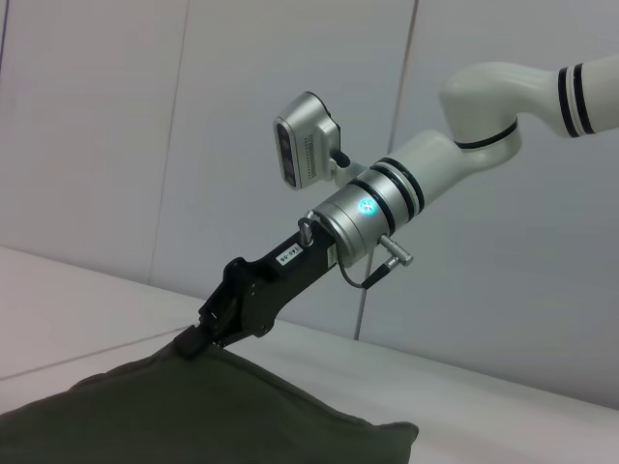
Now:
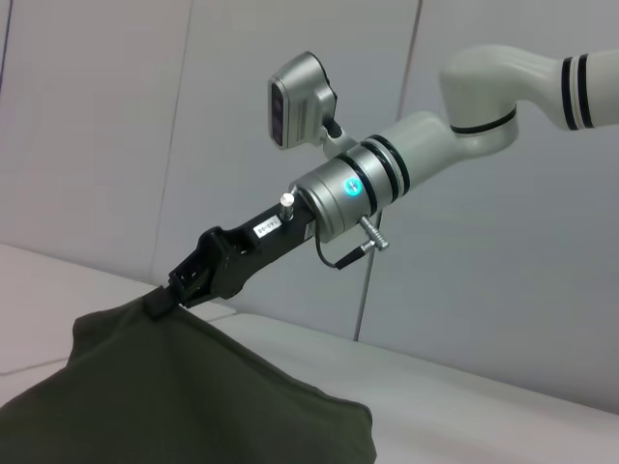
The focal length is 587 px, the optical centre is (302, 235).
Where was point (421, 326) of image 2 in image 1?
[422, 324]
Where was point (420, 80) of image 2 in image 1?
[418, 78]
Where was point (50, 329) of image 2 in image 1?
[51, 332]
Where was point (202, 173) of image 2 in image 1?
[201, 173]
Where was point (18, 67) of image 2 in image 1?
[15, 69]
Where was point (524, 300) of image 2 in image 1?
[525, 296]
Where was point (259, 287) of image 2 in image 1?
hidden
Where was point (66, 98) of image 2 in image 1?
[63, 99]
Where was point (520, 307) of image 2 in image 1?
[521, 304]
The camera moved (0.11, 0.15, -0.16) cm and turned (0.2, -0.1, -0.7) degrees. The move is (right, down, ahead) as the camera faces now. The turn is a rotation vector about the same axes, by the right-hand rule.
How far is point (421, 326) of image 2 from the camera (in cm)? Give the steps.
Same point in image 1: (422, 324)
Lens distortion: small
With the camera's turn undone = (422, 324) rotated by (-0.2, 0.1, 0.7) degrees = (422, 328)
Disparity in y = 328 - 326 = 2 px, too small to triangulate
Estimated depth ~ 83.6 cm
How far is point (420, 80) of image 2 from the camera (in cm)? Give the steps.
Same point in image 1: (418, 78)
Lens distortion: small
With the camera's turn undone = (418, 78) rotated by (-0.2, 0.1, 0.7) degrees = (421, 82)
Disparity in y = 82 - 80 = 2 px, too small to triangulate
Estimated depth ~ 83.4 cm
